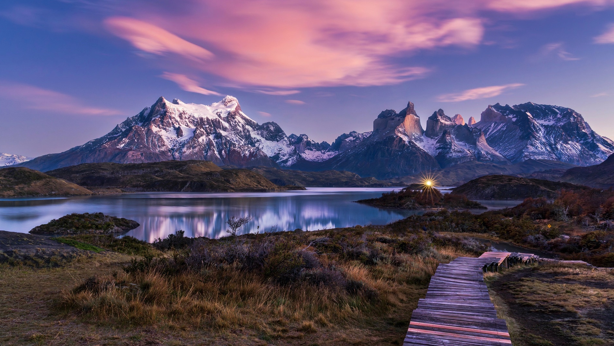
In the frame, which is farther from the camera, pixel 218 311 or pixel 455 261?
pixel 455 261

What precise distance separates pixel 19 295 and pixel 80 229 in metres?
36.3

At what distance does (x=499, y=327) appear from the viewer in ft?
21.0

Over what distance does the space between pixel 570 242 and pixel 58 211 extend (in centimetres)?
8326

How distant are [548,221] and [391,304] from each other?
144 feet

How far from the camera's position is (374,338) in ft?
23.6

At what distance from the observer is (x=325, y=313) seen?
8.30 m

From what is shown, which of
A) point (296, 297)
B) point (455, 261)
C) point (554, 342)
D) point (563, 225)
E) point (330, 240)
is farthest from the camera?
point (563, 225)

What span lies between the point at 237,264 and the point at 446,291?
6514 millimetres

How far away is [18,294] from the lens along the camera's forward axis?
8.50 m

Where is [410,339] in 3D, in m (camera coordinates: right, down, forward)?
(1.88, 3.04, 5.82)

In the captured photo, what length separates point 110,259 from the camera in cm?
1470

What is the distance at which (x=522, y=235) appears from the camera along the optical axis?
3270 cm

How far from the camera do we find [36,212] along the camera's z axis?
65785 mm

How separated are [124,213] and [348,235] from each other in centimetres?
5615

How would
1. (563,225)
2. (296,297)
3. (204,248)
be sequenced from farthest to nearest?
(563,225), (204,248), (296,297)

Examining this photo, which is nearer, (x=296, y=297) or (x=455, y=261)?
(x=296, y=297)

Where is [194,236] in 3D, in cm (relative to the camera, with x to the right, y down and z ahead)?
(-1383, 787, 3993)

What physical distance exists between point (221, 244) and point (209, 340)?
22.8 ft

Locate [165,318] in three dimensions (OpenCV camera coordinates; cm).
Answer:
(-311, 318, 711)

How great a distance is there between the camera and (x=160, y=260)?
10476 millimetres

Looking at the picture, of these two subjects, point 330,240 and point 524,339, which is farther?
point 330,240

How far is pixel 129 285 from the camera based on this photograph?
8.45 meters
